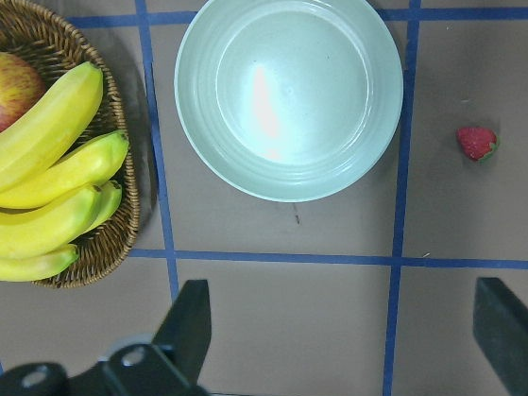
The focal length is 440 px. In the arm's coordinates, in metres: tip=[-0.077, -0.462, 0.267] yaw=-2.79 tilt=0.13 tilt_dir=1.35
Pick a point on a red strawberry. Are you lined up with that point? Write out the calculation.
Red strawberry: at (479, 141)
Where the gripper would land: (347, 134)
Gap right in the image ≈ 0.114 m
Gap up in the image ≈ -0.003 m
Image right, in the arm's axes = (cos(yaw), sin(yaw)) = (cos(-2.79), sin(-2.79)) = (-0.939, -0.344)
Image up, in the arm's axes = (-sin(yaw), cos(yaw)) = (0.344, -0.939)
Move = gap right × image right + gap up × image up = 0.114 × (-0.939, -0.344) + (-0.003) × (0.344, -0.939) = (-0.108, -0.036) m
New position = tip + move = (-0.077, -0.462) + (-0.108, -0.036) = (-0.185, -0.498) m
Distance to move = √((-0.108)² + (-0.036)²) = 0.114 m
Lined up (within 0.02 m)? 0.114 ≥ 0.02, so no
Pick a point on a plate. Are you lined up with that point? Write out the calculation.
Plate: at (288, 73)
Where the gripper would land: (347, 134)
Gap right in the image ≈ -0.053 m
Gap up in the image ≈ 0.056 m
Image right, in the arm's axes = (cos(yaw), sin(yaw)) = (cos(-2.79), sin(-2.79)) = (-0.939, -0.344)
Image up, in the arm's axes = (-sin(yaw), cos(yaw)) = (0.344, -0.939)
Move = gap right × image right + gap up × image up = -0.053 × (-0.939, -0.344) + 0.056 × (0.344, -0.939) = (0.069, -0.034) m
New position = tip + move = (-0.077, -0.462) + (0.069, -0.034) = (-0.008, -0.496) m
Distance to move = √(0.069² + (-0.034)²) = 0.077 m
Lined up (within 0.02 m)? 0.077 ≥ 0.02, so no
